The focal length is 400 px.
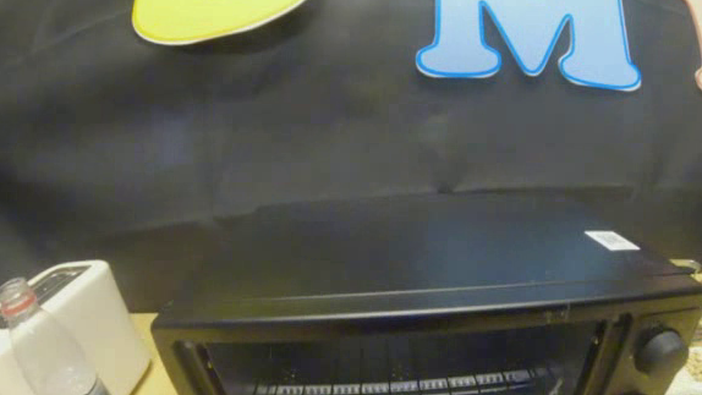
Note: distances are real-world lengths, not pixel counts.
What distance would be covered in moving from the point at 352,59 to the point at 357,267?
35.4cm

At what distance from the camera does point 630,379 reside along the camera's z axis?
176mm

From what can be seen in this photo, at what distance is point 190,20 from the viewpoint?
1.516ft

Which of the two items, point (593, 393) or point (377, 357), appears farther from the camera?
point (377, 357)

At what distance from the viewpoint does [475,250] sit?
0.238 m

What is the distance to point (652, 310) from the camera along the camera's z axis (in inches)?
6.28

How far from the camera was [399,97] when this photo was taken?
0.486 metres

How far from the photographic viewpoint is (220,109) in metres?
0.494

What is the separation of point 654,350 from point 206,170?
1.753 ft

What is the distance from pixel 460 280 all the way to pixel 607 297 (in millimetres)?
80

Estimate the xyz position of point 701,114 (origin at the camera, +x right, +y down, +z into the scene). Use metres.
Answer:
(0.547, -0.201, 0.436)

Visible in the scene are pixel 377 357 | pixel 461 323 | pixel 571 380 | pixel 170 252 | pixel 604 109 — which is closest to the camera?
pixel 461 323

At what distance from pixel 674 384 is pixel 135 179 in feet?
2.426

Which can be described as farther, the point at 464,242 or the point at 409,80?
the point at 409,80

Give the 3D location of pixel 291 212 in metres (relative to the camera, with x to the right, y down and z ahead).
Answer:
(-0.059, 0.015, 0.386)

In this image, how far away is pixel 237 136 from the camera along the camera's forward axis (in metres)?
0.502

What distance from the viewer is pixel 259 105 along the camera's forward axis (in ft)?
1.619

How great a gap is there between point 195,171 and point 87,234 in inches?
9.45

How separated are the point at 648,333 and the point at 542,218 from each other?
153 mm

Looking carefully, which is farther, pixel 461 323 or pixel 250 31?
pixel 250 31

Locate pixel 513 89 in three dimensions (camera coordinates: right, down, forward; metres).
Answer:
(0.205, -0.172, 0.474)

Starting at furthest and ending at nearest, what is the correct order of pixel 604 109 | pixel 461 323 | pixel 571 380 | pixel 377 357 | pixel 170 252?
pixel 170 252 > pixel 604 109 > pixel 377 357 > pixel 571 380 > pixel 461 323

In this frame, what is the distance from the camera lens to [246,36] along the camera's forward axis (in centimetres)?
46.9
